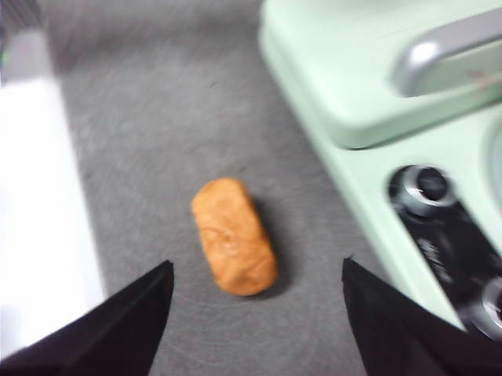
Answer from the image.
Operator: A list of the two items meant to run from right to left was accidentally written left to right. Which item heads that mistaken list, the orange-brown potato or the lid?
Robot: the orange-brown potato
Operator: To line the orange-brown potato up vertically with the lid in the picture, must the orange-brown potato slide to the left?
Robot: no
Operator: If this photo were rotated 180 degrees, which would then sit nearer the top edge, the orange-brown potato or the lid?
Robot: the orange-brown potato
